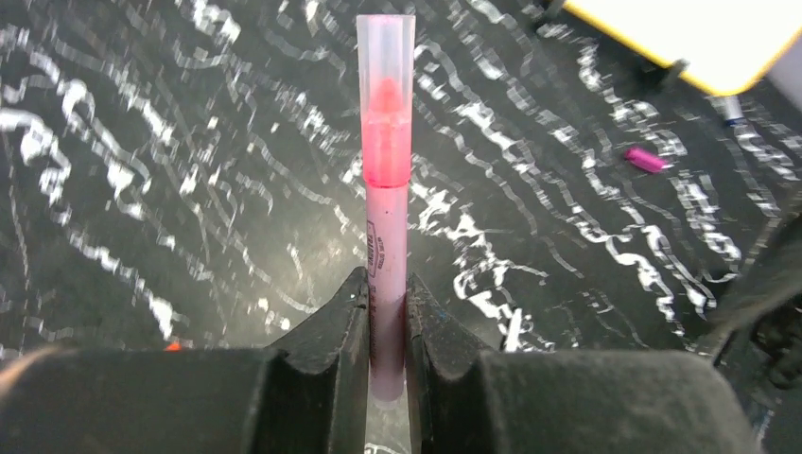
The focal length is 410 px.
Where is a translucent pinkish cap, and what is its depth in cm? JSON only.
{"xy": [385, 95], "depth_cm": 10.0}
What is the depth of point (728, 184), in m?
0.466
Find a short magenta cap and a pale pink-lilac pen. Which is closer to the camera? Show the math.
Short magenta cap: pixel (646, 159), depth ≈ 42.9 cm
Pale pink-lilac pen: pixel (388, 255), depth ≈ 11.1 cm
Comparison: 11.1 < 42.9
Closer to the camera: pale pink-lilac pen
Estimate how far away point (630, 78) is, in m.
0.471
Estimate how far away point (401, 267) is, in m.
0.114
